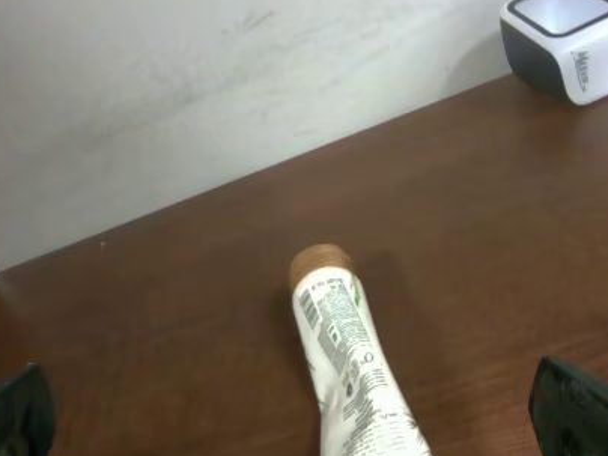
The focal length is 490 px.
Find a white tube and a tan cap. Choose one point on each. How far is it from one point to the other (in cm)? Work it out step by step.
White tube: pixel (375, 450), depth: about 21.5 cm
Tan cap: pixel (321, 255), depth: about 33.2 cm
Difference in the image plane: about 7.9 cm
Depth difference = 33.2 - 21.5 = 11.7 cm
Straight-line distance = sqrt(difference in the image plane^2 + depth difference^2) = sqrt(7.9^2 + 11.7^2) = 14.1 cm
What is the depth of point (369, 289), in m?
0.368
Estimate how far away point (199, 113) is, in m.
0.601
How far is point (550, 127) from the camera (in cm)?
44.8
